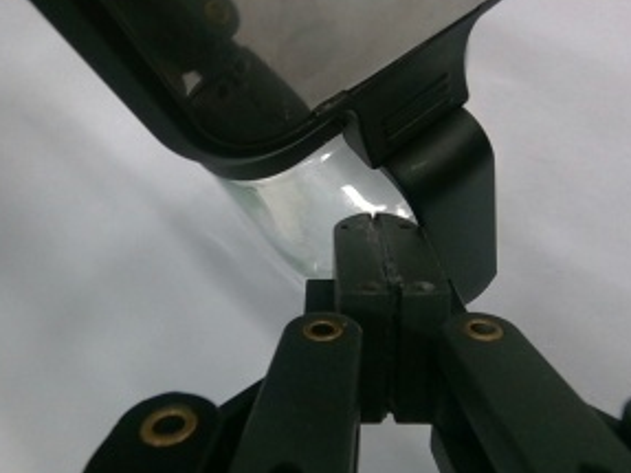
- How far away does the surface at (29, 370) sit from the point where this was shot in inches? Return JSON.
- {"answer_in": 7.0}
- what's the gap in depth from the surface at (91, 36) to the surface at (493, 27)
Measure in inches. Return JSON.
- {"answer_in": 4.9}
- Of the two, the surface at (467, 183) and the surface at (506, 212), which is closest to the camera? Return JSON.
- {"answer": "surface at (467, 183)"}
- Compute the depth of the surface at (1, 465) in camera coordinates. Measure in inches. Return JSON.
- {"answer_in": 6.5}
